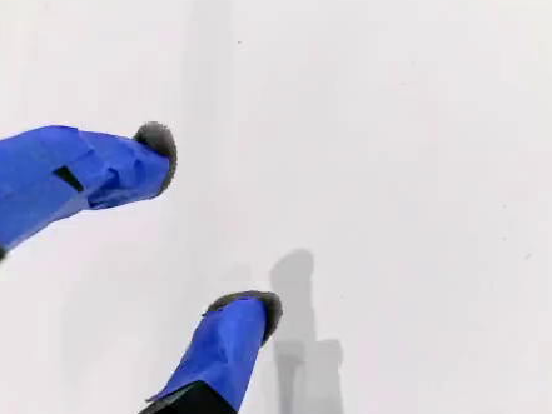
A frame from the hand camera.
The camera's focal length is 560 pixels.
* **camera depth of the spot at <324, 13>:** 19.8 cm
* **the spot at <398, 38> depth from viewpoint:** 17.0 cm
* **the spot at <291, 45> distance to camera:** 20.9 cm
